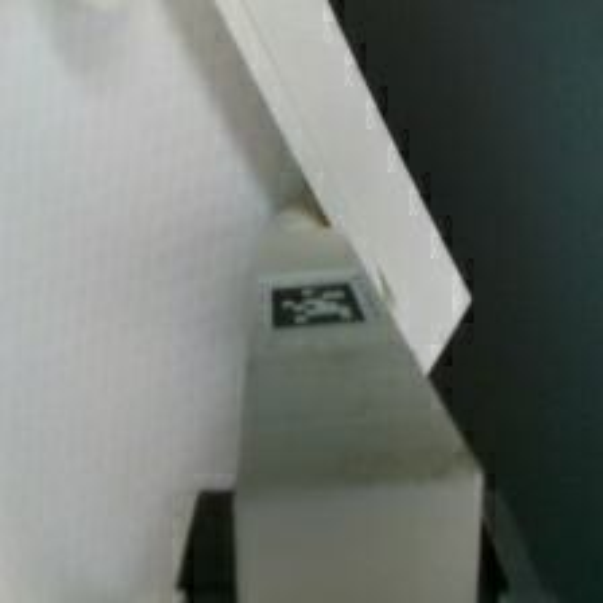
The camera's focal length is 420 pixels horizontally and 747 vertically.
From the viewpoint of this photo, the point at (563, 176) is 18.6 cm away.
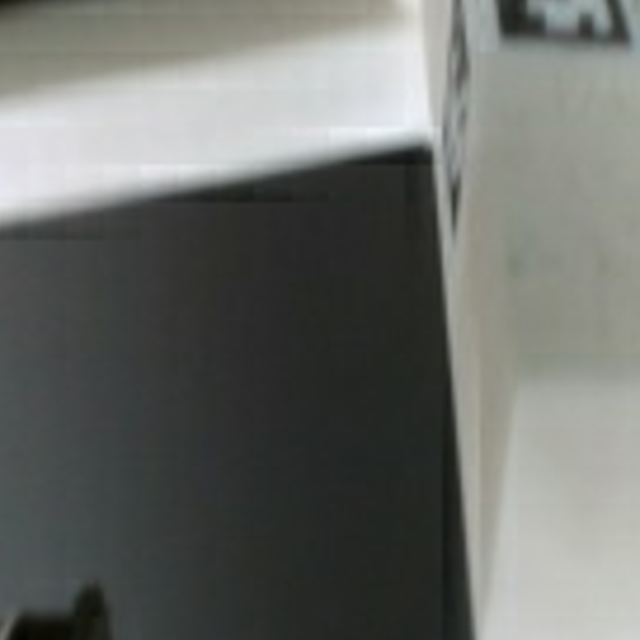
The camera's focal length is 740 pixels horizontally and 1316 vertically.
From the viewpoint of this photo, the point at (322, 280) is 26.5 cm away.
